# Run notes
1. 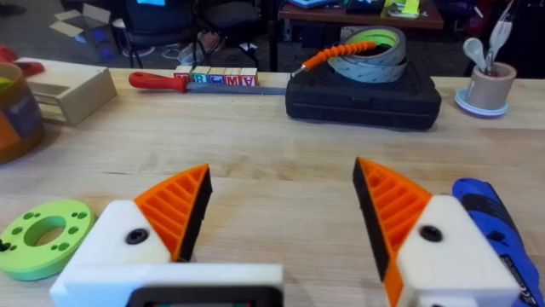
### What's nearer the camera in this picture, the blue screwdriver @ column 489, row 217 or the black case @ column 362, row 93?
the blue screwdriver

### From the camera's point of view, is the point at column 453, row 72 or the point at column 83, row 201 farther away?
the point at column 453, row 72

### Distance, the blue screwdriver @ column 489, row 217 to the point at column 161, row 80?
approx. 537 millimetres

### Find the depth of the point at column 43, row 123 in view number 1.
approx. 500 millimetres

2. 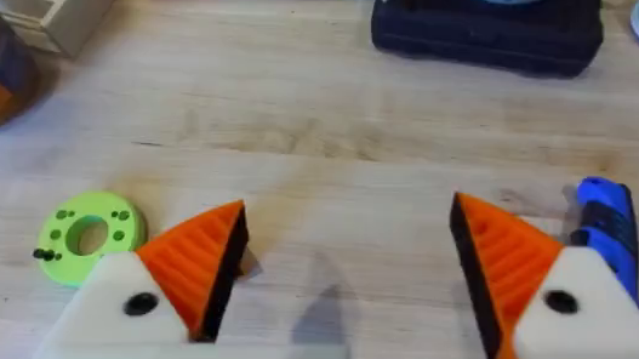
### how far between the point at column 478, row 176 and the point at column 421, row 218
approx. 74 millimetres

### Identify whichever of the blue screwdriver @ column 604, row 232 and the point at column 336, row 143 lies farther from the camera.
the point at column 336, row 143

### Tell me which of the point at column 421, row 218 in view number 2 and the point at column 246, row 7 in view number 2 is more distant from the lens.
the point at column 246, row 7 in view number 2

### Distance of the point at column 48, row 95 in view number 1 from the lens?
approx. 481 millimetres

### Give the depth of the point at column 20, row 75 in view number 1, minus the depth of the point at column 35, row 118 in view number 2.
-67 millimetres

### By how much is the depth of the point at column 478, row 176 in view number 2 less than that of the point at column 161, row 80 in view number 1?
142 millimetres

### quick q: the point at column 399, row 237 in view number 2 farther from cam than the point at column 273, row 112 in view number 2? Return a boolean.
false

